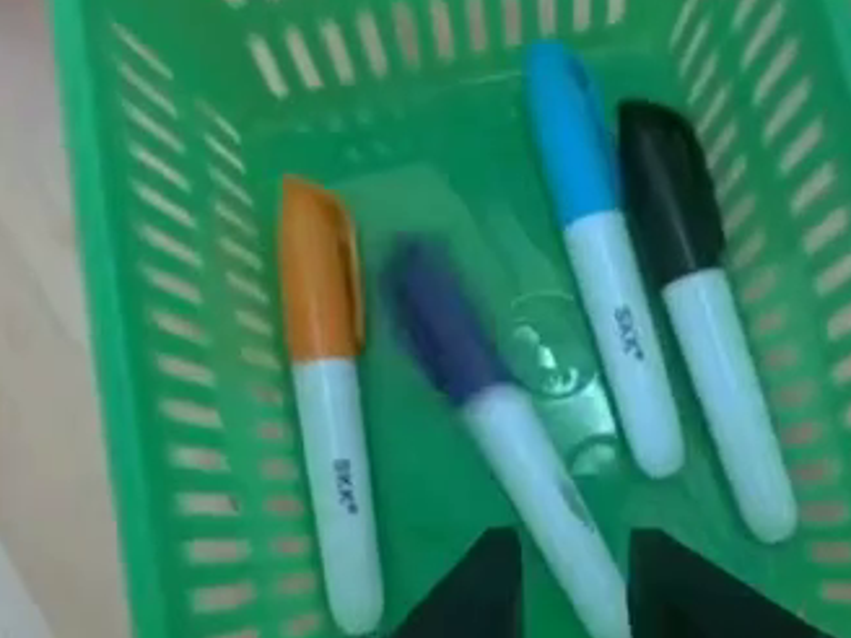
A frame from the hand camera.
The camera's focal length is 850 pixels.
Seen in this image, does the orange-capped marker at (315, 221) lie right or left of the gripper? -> left
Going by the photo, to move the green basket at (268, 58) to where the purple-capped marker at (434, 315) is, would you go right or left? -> right
